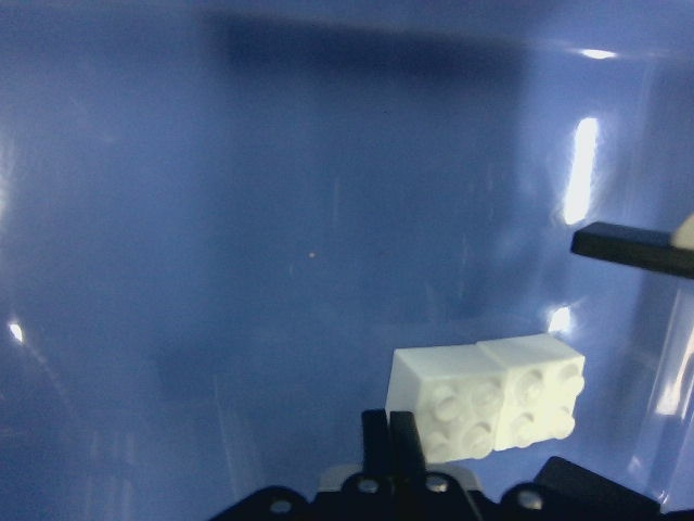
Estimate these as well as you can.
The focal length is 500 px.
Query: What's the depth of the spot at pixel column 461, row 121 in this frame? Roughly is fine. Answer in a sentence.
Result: The spot at pixel column 461, row 121 sits about 148mm away.
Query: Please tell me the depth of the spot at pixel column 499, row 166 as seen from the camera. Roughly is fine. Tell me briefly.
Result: Depth: 158mm.
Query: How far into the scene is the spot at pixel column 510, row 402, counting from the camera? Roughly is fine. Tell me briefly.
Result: 163mm or so.
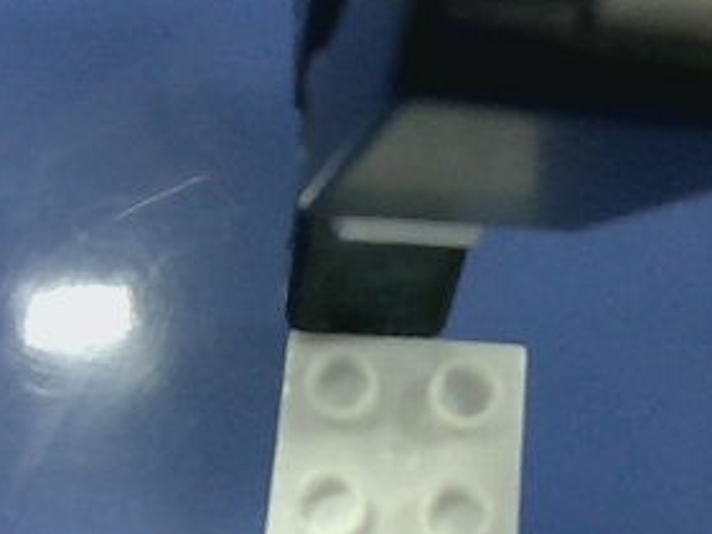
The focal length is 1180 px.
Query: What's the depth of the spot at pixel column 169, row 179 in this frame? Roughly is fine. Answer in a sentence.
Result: The spot at pixel column 169, row 179 sits about 192mm away.
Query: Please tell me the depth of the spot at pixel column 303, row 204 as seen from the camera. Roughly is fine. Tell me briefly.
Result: Depth: 104mm.
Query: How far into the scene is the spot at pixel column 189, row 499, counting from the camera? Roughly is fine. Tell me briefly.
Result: 173mm or so.
